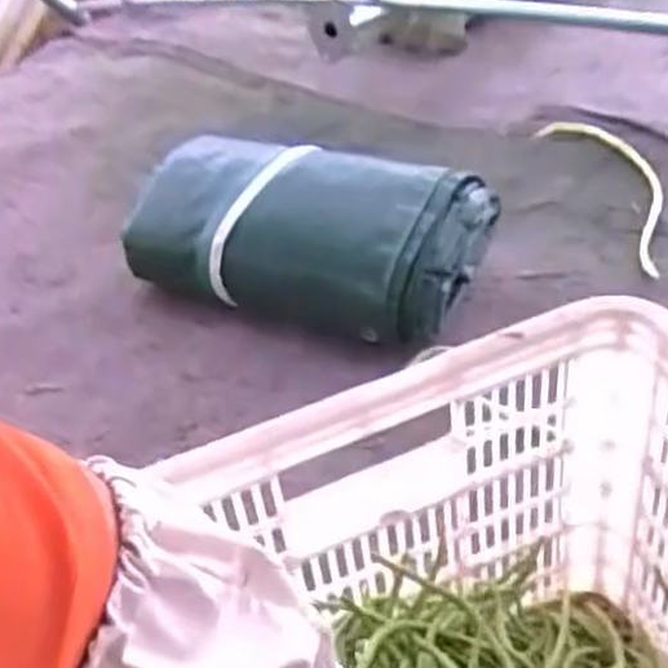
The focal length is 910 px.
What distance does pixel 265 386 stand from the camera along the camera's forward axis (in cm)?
106.6

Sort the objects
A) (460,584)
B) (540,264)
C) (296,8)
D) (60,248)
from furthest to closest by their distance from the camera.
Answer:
(296,8)
(60,248)
(540,264)
(460,584)

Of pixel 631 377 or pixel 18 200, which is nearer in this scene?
pixel 631 377

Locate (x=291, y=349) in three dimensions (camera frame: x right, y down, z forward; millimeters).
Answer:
(-52, 19, 1091)

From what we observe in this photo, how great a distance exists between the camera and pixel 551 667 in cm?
68.2

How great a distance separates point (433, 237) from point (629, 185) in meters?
0.45

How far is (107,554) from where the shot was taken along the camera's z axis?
0.30 m

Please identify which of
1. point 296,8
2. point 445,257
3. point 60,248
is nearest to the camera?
point 445,257

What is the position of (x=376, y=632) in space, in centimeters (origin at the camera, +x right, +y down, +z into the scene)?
(3.1, 21.8, 65.8)

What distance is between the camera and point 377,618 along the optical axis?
66.5 cm

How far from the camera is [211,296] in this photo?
1173 mm

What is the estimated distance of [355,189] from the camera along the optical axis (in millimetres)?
1155

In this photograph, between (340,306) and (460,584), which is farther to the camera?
(340,306)

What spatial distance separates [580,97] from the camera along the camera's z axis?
1.57 m

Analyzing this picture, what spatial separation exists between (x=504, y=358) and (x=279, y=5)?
1213mm

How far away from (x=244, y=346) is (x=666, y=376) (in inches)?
23.98

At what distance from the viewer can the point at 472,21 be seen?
150.5 centimetres

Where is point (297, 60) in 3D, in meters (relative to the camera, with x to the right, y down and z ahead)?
(-0.067, -0.503, 1.669)

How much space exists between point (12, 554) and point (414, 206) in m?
0.88

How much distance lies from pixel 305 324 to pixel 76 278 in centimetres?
37.9

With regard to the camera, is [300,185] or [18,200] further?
[18,200]

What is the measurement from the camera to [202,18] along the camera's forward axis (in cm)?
180.7

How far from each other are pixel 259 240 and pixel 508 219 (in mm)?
368
